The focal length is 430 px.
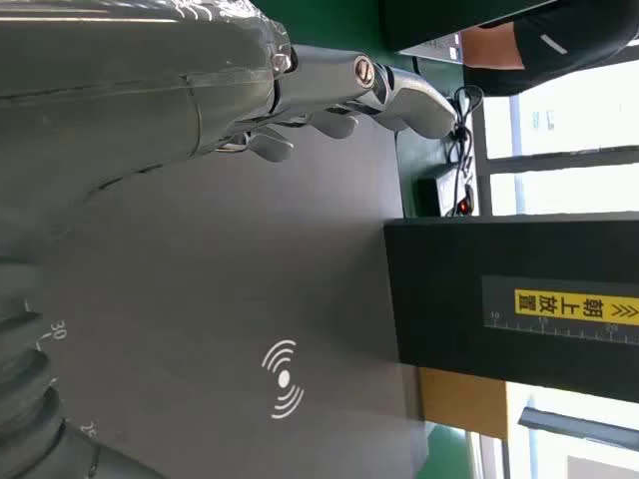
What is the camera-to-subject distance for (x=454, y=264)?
348mm

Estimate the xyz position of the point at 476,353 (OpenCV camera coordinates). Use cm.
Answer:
(13.0, 9.5, 35.1)

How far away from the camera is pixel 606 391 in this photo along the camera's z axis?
11.81 inches

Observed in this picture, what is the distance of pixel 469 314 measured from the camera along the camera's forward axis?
34.8cm

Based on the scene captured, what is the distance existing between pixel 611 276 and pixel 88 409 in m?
0.310

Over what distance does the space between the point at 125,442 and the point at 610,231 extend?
30.3 cm

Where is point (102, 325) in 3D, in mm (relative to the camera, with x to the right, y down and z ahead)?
(-82, 33, 166)

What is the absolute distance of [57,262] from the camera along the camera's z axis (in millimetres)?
153

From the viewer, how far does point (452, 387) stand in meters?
0.449

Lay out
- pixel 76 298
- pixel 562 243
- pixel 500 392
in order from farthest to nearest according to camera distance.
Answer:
pixel 500 392 > pixel 562 243 > pixel 76 298

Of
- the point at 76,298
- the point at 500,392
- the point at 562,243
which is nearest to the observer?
the point at 76,298

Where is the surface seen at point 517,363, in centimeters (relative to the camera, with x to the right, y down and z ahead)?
(15.7, 9.8, 33.3)

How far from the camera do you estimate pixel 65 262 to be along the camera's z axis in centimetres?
15.5

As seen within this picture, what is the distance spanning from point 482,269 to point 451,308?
44 millimetres

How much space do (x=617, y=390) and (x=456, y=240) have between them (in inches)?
6.12

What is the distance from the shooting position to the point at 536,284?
313 millimetres

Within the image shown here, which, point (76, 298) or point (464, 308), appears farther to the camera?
point (464, 308)

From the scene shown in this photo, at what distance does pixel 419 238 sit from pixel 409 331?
0.088 m

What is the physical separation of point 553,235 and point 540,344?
86mm

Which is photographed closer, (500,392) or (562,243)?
(562,243)

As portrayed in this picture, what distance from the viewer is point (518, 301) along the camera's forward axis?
1.060ft

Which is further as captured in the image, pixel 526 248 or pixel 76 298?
pixel 526 248

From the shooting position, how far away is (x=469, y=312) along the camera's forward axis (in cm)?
34.8
